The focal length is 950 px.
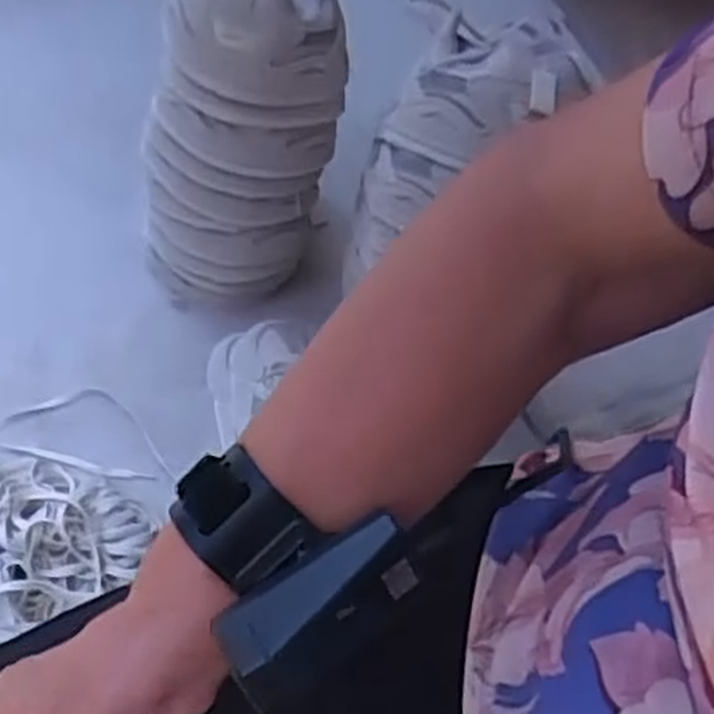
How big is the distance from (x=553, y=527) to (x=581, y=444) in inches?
2.84

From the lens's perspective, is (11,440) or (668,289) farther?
(11,440)

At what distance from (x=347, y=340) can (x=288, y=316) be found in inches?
23.74

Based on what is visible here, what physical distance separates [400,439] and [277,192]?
0.507 meters

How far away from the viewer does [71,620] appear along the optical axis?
466mm

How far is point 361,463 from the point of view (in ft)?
1.093

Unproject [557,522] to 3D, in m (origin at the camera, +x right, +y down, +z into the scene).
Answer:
(0.083, 0.069, 0.404)

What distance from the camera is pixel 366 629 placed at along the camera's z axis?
0.300m

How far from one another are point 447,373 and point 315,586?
0.085m

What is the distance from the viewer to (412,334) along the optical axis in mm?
327

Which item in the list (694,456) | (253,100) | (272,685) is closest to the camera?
(694,456)

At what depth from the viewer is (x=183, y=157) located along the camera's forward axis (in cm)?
78.4

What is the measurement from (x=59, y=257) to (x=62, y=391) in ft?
0.733

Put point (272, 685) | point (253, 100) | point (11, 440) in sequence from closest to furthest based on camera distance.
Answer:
point (272, 685) < point (253, 100) < point (11, 440)

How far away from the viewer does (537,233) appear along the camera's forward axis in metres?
0.312

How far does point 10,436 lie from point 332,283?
374 millimetres

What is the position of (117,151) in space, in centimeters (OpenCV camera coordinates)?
(-28.0, -24.0, 110.2)

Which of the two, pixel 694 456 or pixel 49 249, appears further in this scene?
pixel 49 249

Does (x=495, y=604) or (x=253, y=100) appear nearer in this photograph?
(x=495, y=604)

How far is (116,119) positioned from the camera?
110.6 cm

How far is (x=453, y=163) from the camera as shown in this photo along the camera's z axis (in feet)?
2.140

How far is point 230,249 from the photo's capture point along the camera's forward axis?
0.874m

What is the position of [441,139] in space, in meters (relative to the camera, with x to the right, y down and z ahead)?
(0.055, -0.145, 0.652)
